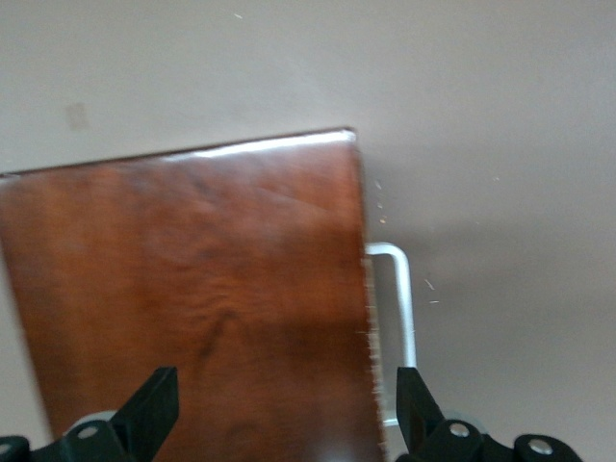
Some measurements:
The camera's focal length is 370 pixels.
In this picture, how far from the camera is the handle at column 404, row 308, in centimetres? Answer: 47.4cm
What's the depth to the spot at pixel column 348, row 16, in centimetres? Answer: 41.5cm
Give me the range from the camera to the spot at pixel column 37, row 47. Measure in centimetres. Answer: 43.5cm
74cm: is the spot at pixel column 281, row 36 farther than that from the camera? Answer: no
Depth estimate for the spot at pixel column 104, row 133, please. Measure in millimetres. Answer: 450mm
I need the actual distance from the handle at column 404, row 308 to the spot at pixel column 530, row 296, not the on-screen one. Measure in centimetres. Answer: 15.8cm
